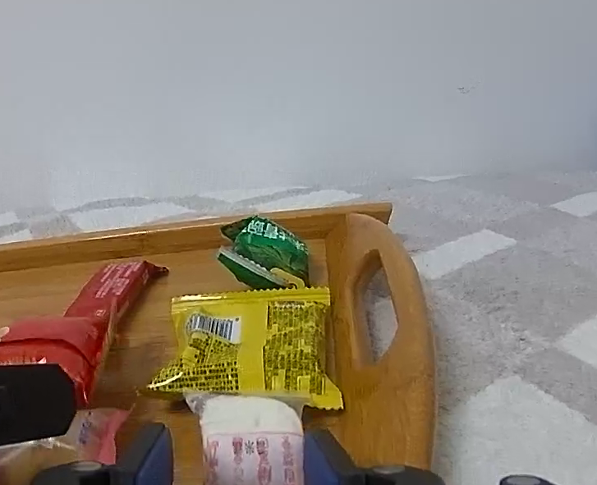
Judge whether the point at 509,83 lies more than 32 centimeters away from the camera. yes
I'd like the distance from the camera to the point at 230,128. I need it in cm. Around 60.7 centimeters.
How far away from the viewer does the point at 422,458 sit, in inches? The point at 422,458 sits about 6.7 inches away.
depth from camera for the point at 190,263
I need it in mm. I'd estimate 363 millimeters.
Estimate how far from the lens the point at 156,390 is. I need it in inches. The depth is 8.7 inches.
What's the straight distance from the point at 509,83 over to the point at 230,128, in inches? It comes to 11.3 inches.
